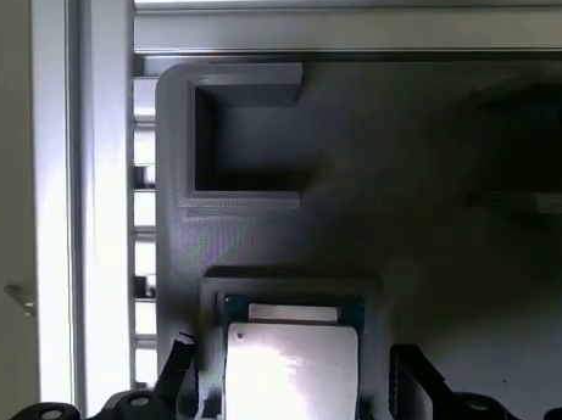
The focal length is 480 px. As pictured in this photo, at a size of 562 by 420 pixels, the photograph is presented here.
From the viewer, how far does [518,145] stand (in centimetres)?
16.2

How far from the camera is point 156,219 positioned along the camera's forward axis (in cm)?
16.1

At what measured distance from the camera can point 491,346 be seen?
0.549ft

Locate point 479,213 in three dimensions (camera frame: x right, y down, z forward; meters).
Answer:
(0.065, 0.001, 0.163)

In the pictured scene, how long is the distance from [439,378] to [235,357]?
0.06 meters

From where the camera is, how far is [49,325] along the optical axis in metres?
0.17

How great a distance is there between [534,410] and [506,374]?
17mm

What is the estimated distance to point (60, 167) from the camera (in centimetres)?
16.3

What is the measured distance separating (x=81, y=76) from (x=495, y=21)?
0.471 ft

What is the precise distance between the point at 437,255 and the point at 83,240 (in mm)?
123

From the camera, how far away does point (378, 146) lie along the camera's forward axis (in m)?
0.16

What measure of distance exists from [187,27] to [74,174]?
6.5cm

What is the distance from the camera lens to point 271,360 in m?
0.15

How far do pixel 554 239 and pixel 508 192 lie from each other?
3.4cm

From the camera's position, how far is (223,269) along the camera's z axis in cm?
16.1

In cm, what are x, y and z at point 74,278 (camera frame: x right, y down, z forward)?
(-7.4, 2.5, 16.7)

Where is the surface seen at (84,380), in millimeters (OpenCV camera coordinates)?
(-73, 63, 171)

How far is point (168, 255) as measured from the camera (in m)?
0.16
